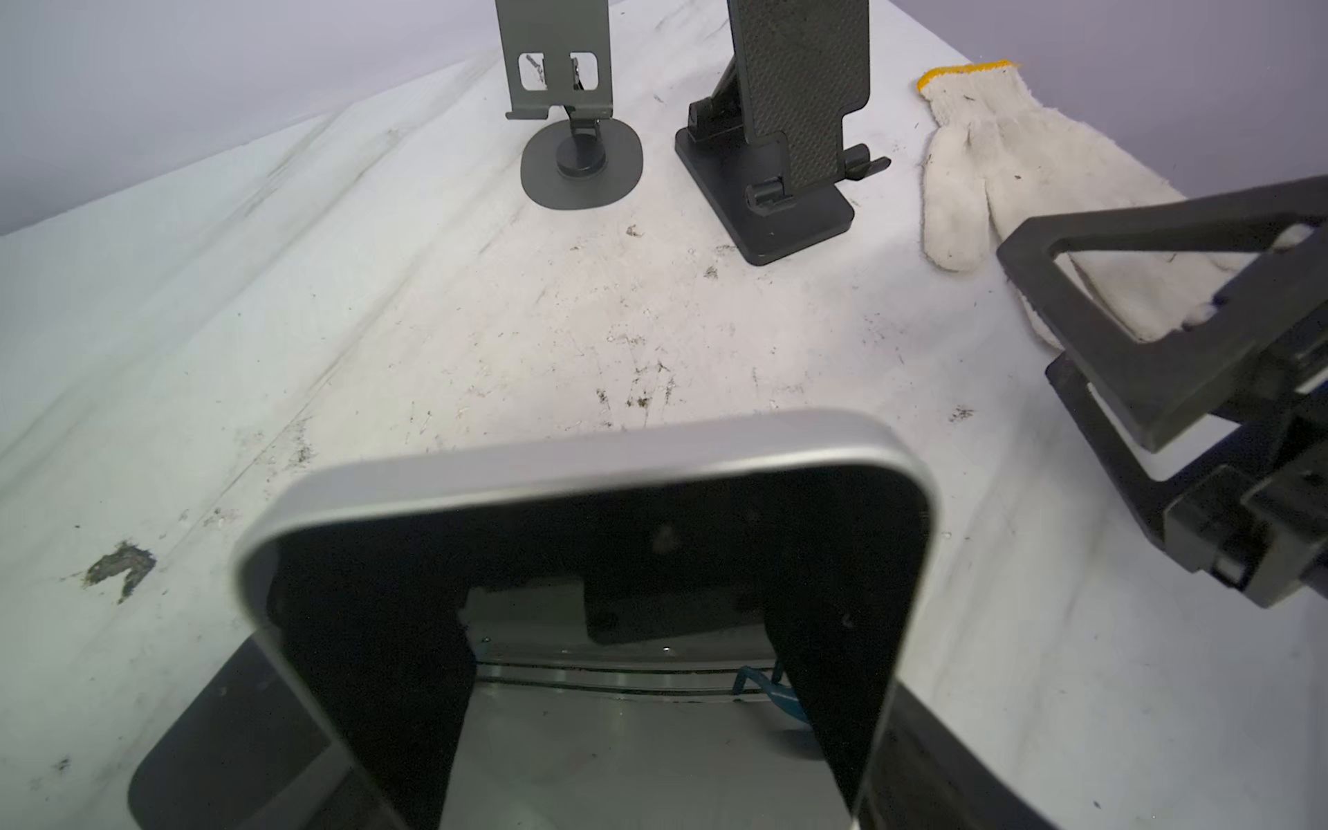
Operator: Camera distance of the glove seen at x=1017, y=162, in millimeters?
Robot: 284 mm
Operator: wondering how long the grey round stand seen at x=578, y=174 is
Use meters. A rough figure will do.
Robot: 0.08 m
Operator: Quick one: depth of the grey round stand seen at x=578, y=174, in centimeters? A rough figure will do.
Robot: 31 cm
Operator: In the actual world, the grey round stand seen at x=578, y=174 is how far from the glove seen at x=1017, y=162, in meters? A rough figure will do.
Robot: 0.27 m
